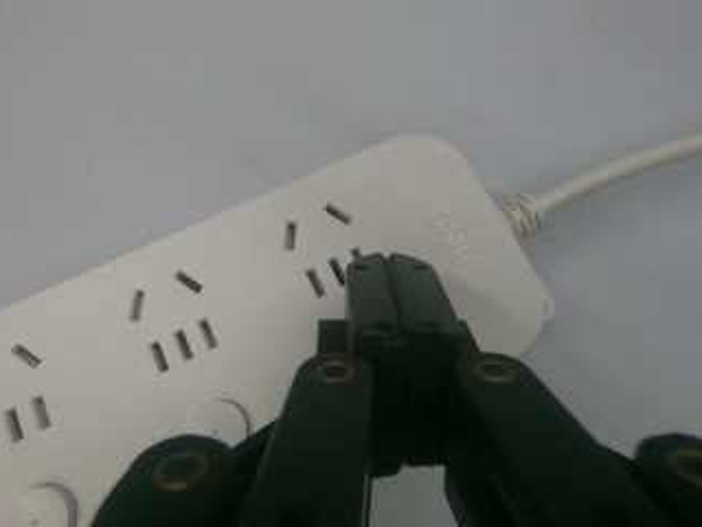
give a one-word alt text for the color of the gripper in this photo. black
Depth of the power strip at (145, 330) from the viewer in centimeters? Leave out the unit. 11.5
Please compare point (145, 369) and point (641, 380) and say which is nearer to the camera. point (145, 369)
Let me know the depth of point (115, 405). In centimeters, please. Leave out the unit. 11.0
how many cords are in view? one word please one
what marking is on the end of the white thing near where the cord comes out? it has the word deli embossed in raised letters.
